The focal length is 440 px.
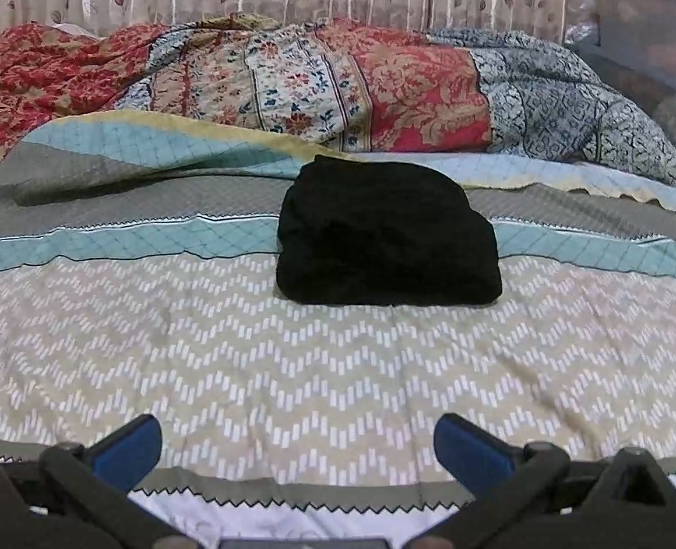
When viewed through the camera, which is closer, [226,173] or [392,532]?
[392,532]

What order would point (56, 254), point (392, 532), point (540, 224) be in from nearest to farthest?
point (392, 532) → point (56, 254) → point (540, 224)

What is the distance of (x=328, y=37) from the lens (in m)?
0.803

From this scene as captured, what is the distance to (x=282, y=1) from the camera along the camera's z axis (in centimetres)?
106.4

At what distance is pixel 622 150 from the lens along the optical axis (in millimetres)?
707

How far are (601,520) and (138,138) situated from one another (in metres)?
0.706

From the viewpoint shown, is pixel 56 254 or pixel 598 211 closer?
pixel 56 254

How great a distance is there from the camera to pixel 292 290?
39.6 centimetres

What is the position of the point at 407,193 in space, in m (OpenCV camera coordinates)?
(0.073, -0.086, 0.449)

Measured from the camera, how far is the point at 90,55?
78.5 centimetres

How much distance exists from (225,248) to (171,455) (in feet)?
0.855

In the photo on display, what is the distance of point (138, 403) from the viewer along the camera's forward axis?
0.941ft

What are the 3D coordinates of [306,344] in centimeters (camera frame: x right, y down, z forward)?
(-2.6, 5.9, 35.8)

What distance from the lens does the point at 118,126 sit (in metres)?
0.619

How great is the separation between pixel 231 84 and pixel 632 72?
1.032m

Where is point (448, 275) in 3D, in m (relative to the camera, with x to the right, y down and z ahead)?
(0.102, 0.000, 0.391)

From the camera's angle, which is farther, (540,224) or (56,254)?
(540,224)

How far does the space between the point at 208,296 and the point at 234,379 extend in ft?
0.363

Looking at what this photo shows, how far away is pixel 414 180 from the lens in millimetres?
469

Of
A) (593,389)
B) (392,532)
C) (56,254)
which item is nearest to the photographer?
(392,532)

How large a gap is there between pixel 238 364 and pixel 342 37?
727 mm

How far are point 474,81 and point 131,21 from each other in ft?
3.213

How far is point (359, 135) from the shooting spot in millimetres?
659
